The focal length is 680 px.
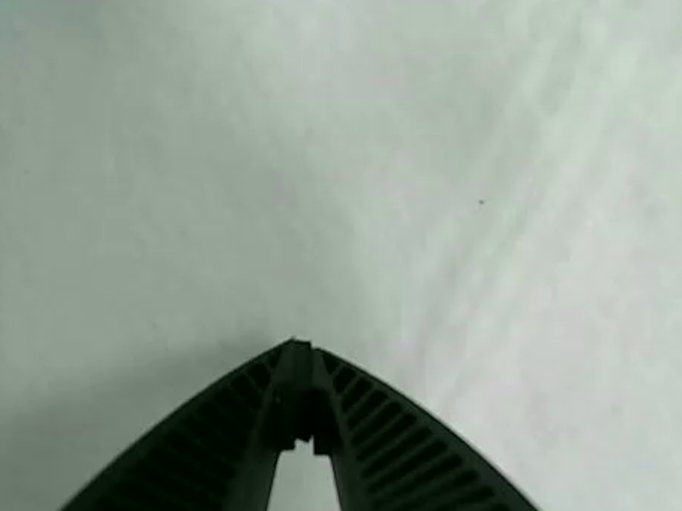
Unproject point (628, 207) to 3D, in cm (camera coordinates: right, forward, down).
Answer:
(5.3, 12.4, -0.9)

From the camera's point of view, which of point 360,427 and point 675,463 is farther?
point 675,463

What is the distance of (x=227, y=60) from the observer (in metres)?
0.132

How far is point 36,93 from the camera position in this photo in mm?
137

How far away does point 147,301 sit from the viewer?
138 millimetres

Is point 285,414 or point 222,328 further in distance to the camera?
point 222,328

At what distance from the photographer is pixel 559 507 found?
130mm

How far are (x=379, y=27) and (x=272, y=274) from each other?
52 mm

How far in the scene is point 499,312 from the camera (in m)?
0.129

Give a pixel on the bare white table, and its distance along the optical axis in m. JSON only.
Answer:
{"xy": [540, 132], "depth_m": 0.126}

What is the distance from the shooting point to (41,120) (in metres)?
0.138

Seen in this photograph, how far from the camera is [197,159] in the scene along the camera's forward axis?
13.4 centimetres

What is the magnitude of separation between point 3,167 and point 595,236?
118 mm

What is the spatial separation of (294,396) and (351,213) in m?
0.038

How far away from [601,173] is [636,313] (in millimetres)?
27

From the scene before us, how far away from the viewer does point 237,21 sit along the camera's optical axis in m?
0.131

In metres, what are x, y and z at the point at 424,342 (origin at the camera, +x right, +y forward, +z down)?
(0.016, 0.131, 0.017)
